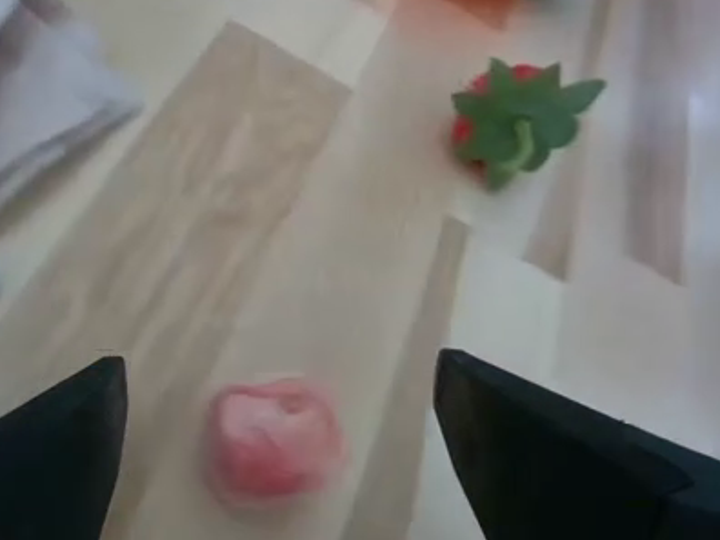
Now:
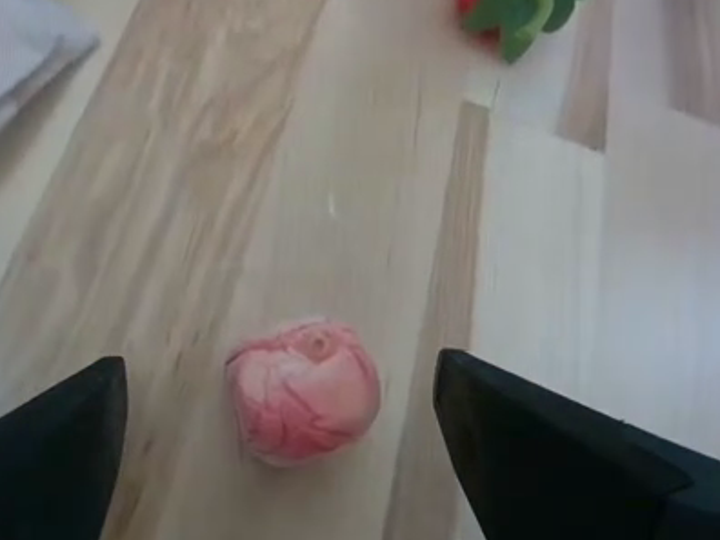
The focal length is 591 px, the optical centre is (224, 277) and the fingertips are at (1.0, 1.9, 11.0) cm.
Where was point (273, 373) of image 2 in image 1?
[252, 417]
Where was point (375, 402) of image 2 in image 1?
[336, 459]
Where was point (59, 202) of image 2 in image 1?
[82, 238]
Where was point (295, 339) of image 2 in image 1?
[275, 390]
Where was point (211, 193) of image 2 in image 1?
[218, 254]
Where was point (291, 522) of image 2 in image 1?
out of view
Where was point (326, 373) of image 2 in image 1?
[298, 425]
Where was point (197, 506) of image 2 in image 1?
[163, 531]
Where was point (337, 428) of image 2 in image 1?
[301, 473]
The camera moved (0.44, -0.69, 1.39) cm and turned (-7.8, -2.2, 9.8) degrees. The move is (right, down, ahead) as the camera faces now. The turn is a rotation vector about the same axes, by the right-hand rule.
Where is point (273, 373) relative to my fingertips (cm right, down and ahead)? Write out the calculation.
Same point in image 1: (252, 417)
Lens distortion: small
Corrected for the turn = (252, 417) rotated by (7.8, 2.2, -9.8) degrees = (290, 326)
Parallax in y = 326 - 373 = -47 px
Pixels from centre = 326 - 277 = 49 px
Depth = (focal length * move down - pixels from centre * move ahead) / parallax = (591 * (-0.69) - 49 * 1.39) / (-47) = (-407.79 - 68.11) / (-47) = -475.9 / (-47) = 10.1 cm
Right of the camera = (x - centre x) * depth / focal length = (273 - 224) * 10.1 / 591 = 0.8 cm
Down from the camera = (y - centre y) * depth / focal length = (373 - 277) * 10.1 / 591 = 1.6 cm
Offset = (right, down, depth) - fingertips = (0.8, 1.6, 10.1) - (1.0, 1.9, 11.0) = (-0.2, -0.3, -0.9) cm
If I closed now, would that point be between the fingertips? yes
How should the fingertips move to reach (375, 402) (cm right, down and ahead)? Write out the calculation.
Same point in image 1: (336, 459)
Lens distortion: small
Corrected for the turn = (336, 459) rotated by (7.8, 2.2, -9.8) degrees = (378, 353)
Parallax in y = 353 - 402 = -49 px
Pixels from centre = 353 - 277 = 76 px
Depth = (focal length * move down - pixels from centre * move ahead) / parallax = (591 * (-0.69) - 76 * 1.39) / (-49) = (-407.79 - 105.64) / (-49) = -513.43 / (-49) = 10.5 cm
Right of the camera = (x - centre x) * depth / focal length = (375 - 224) * 10.5 / 591 = 2.7 cm
Down from the camera = (y - centre y) * depth / focal length = (402 - 277) * 10.5 / 591 = 2.2 cm
Offset = (right, down, depth) - fingertips = (2.7, 2.2, 10.5) - (1.0, 1.9, 11.0) = (1.7, 0.3, -0.5) cm
If I closed now, would that point be between the fingertips? yes
